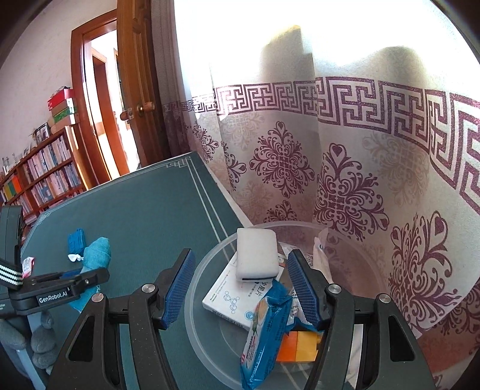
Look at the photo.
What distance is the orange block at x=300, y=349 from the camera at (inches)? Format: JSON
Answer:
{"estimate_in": 4.7}
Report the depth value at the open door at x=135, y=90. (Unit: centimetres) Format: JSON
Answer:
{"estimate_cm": 64.5}
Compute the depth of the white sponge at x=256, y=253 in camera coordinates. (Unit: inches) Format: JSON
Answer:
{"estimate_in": 7.4}
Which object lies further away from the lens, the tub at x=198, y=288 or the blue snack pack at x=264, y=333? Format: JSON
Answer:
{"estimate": "tub"}
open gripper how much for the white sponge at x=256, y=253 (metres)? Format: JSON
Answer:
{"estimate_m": 0.046}
